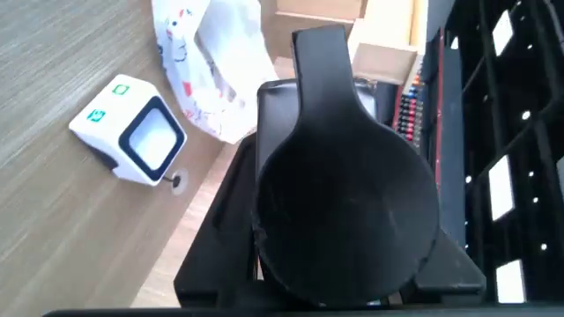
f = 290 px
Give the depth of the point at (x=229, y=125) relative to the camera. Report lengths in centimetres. 53.3 centimetres.
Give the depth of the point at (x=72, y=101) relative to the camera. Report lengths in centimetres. 31.0 centimetres.
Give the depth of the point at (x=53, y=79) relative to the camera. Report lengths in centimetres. 28.4 centimetres.
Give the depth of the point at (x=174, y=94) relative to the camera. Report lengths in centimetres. 47.4 centimetres.
